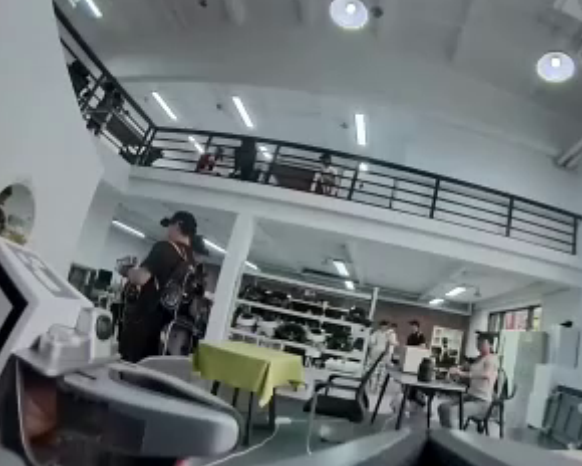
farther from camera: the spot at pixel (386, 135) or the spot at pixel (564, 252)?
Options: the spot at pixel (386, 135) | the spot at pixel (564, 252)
the spot at pixel (386, 135)
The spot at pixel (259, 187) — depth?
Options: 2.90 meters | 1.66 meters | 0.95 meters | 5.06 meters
5.06 meters
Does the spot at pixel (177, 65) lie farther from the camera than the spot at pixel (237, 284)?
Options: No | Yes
Yes
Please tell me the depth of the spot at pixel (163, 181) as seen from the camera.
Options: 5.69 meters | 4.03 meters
5.69 meters
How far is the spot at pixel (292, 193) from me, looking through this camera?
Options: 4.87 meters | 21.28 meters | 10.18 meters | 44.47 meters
4.87 meters
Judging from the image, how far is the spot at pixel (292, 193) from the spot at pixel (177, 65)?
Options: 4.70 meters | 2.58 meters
4.70 meters
